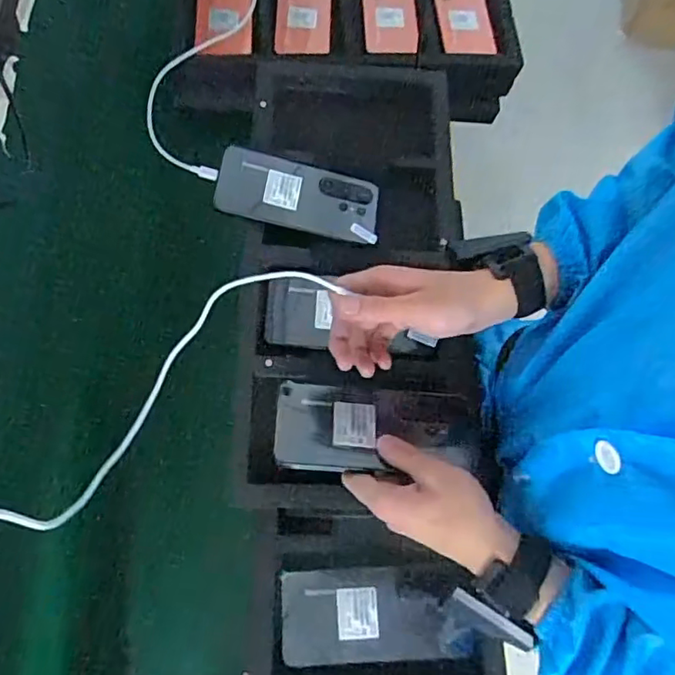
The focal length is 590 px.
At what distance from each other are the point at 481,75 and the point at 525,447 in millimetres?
570

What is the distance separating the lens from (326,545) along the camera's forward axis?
55.4 centimetres

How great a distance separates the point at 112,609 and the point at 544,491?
500mm

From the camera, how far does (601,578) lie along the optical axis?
38.7 centimetres

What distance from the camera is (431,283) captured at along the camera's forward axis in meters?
0.452

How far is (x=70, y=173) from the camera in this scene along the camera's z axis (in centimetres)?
53.5

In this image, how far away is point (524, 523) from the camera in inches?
17.86

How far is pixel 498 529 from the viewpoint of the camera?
422 mm

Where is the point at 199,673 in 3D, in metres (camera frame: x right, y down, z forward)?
(-0.155, 0.373, 0.673)

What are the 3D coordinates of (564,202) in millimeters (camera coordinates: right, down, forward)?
(172, -104, 447)

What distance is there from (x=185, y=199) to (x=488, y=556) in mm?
418

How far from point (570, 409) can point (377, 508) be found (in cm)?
16.5

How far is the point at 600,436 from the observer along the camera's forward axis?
0.359 m

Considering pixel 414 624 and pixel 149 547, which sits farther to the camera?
pixel 149 547

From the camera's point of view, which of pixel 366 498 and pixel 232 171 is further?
pixel 232 171

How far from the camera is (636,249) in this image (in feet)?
1.206

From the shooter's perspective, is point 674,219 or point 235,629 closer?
point 674,219

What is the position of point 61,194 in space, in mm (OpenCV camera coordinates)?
(-260, -135, 540)

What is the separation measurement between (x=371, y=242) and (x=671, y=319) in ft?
1.095

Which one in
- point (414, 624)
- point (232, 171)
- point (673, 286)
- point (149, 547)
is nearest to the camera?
point (673, 286)

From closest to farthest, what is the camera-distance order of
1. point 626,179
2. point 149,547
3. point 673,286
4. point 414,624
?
1. point 673,286
2. point 626,179
3. point 414,624
4. point 149,547

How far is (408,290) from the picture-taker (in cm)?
44.8

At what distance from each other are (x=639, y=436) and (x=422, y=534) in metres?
0.179
